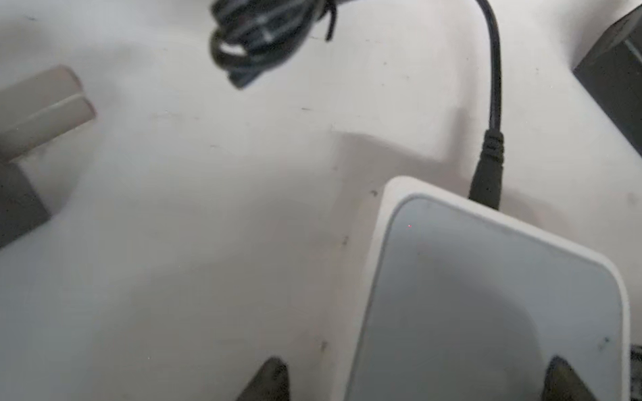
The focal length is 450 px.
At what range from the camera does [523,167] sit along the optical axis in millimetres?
132

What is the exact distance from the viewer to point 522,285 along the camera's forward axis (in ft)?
0.322

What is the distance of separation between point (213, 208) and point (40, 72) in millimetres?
45

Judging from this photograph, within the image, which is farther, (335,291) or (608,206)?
(608,206)

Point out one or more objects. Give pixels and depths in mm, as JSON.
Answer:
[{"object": "white switch", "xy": [476, 355], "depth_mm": 94}]

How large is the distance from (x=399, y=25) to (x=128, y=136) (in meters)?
0.076

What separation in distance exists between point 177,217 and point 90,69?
3.7 cm

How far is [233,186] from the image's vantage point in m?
0.114

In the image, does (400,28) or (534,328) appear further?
(400,28)

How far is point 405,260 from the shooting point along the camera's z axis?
94 millimetres

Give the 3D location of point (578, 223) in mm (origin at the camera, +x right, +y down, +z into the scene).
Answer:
(81, 7, 134)

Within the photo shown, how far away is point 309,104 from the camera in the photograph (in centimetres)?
12.1

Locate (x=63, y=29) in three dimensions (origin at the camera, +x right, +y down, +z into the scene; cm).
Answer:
(-5.6, -3.7, 11.1)

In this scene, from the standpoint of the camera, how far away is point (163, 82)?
0.114 m

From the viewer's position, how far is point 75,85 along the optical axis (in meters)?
0.108

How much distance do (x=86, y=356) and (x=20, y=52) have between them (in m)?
0.061

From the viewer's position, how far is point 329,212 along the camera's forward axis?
118mm
